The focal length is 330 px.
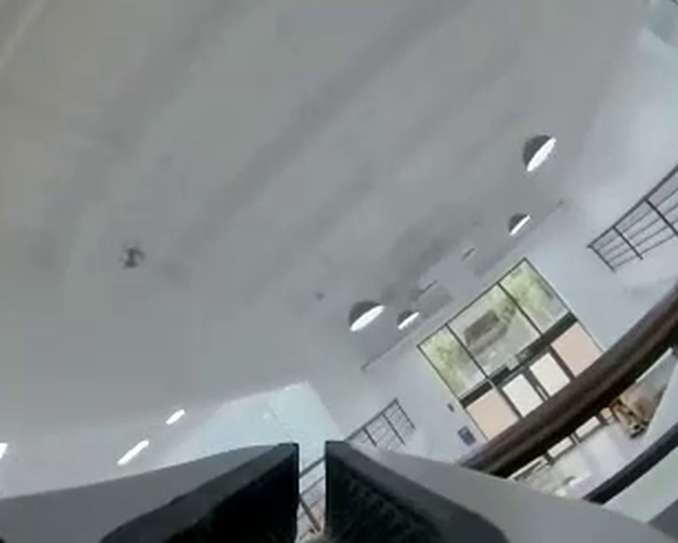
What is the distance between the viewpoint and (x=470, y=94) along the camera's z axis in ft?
13.671

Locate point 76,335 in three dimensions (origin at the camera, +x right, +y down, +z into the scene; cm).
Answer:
(-251.4, 61.3, 263.4)

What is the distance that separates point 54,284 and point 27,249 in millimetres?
450

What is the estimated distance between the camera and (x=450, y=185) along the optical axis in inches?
216.08

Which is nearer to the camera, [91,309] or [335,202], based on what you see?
[91,309]

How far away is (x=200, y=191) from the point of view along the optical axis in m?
3.075

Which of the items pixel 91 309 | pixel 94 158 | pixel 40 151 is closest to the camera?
pixel 40 151

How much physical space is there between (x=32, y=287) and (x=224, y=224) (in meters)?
2.072

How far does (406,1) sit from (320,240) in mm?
3134

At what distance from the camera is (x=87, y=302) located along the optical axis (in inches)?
109.10

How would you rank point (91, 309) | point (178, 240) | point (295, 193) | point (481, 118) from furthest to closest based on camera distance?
point (481, 118)
point (295, 193)
point (178, 240)
point (91, 309)

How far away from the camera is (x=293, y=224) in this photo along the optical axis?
4.280m

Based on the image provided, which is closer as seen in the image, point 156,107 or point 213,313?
point 156,107

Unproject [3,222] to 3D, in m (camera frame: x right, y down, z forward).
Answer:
(-2.589, -0.402, 1.869)

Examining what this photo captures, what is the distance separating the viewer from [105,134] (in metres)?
2.055

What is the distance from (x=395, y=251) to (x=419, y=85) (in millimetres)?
3130

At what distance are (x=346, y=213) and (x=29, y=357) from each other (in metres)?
4.091

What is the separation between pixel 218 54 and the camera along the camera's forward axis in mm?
2171

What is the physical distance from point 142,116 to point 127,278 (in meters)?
1.771

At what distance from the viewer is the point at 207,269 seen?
13.011ft

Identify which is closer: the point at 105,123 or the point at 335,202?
the point at 105,123

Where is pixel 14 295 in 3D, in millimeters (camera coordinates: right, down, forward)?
(-2821, 198, 2163)

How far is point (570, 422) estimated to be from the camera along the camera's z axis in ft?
1.870
